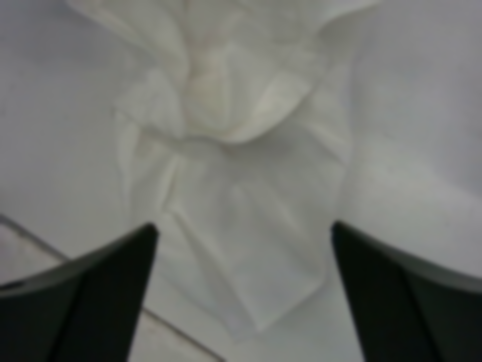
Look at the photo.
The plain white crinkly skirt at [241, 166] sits 300 mm from the camera.
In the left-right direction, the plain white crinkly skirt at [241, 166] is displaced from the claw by 5 mm left.
